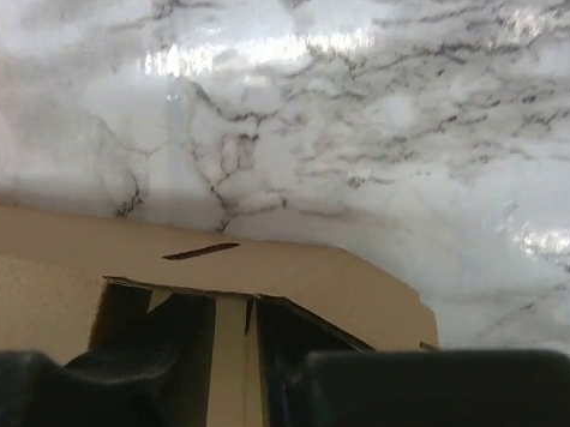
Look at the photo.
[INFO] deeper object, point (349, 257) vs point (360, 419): point (349, 257)
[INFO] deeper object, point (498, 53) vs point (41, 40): point (41, 40)
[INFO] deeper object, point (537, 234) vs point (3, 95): point (3, 95)
